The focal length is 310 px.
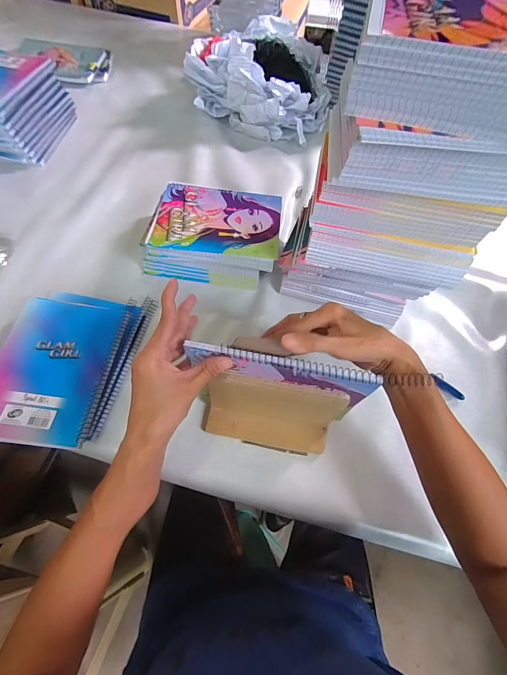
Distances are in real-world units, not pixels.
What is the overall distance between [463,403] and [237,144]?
0.718 metres

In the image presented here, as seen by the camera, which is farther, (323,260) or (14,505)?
(14,505)

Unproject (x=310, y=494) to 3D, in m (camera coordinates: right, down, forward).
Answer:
(0.072, 0.199, 0.395)

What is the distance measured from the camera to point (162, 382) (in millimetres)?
285

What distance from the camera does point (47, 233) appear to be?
573 millimetres

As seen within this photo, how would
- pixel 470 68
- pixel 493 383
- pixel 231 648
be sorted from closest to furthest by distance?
pixel 470 68, pixel 231 648, pixel 493 383

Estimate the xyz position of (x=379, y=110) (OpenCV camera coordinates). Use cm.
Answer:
(11.4, -20.6, 28.2)

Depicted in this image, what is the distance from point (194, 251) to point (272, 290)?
5.75 inches

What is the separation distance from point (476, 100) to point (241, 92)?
58.9cm

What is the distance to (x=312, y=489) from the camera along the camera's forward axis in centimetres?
39.7

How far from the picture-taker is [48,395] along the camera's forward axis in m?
0.401

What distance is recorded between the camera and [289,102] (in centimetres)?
70.7

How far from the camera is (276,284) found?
536 mm

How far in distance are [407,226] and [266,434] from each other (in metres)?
0.309

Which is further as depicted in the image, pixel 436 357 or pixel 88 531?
pixel 436 357

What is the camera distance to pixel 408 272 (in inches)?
16.24

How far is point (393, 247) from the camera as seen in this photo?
0.389 meters

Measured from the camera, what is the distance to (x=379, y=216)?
360 mm

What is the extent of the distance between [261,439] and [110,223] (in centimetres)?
49.0

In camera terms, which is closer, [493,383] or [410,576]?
[493,383]

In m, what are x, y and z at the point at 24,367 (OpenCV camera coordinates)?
(-0.304, 0.040, 0.415)

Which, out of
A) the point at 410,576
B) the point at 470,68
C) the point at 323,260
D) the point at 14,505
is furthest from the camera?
the point at 410,576

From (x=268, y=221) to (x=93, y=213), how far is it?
0.355 meters
